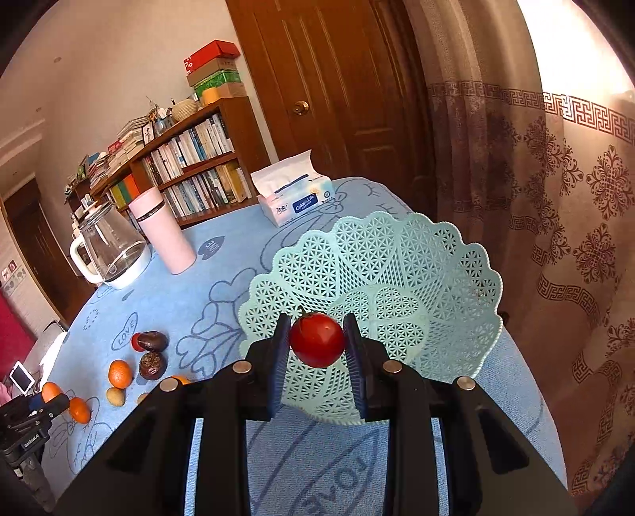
Distance of the surface at (499, 238) from the lens, in cm? Answer in a sentence.
By my estimate, the surface at (499, 238) is 70.4 centimeters from the camera.

Distance of the surface at (369, 208) from the lens, in cm? Answer in a sentence.
By my estimate, the surface at (369, 208) is 39.6 centimeters from the camera.

Distance of the red tomato seen at (316, 344) from the lens, in cm? Answer in a sentence.
By my estimate, the red tomato seen at (316, 344) is 11.0 centimeters from the camera.

